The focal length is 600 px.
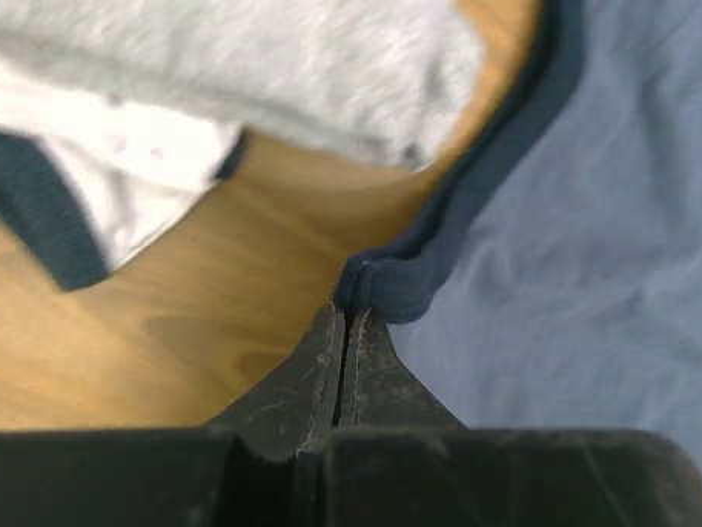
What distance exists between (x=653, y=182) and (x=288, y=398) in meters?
0.22

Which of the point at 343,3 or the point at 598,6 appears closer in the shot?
the point at 343,3

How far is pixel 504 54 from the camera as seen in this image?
0.23m

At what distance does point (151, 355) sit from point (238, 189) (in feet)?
0.22

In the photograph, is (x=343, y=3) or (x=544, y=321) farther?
(x=544, y=321)

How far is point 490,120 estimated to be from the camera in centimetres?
23.2

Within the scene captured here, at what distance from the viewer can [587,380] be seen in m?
0.26

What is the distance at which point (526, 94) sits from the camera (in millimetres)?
233

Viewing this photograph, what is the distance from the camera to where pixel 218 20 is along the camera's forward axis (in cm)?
16.6

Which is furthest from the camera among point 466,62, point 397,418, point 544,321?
point 544,321

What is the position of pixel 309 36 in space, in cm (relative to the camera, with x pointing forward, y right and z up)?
(17.7, -1.2, 6.7)

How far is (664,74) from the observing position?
0.24 meters

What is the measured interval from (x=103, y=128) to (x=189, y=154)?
2.6 centimetres

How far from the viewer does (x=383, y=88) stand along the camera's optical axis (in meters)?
0.19

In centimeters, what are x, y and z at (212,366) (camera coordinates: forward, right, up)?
(22.6, -5.1, -3.8)

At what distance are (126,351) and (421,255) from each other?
0.11 m

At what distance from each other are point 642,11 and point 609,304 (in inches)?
4.84

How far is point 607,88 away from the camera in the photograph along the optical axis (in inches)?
9.47

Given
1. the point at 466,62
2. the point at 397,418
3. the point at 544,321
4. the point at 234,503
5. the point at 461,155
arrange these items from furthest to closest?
the point at 544,321 > the point at 461,155 > the point at 466,62 > the point at 397,418 > the point at 234,503

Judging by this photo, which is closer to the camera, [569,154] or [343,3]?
[343,3]

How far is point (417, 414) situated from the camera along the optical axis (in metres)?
0.08

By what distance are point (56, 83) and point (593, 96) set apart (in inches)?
7.70

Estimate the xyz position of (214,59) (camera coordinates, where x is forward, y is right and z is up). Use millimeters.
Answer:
(169, -38, 57)
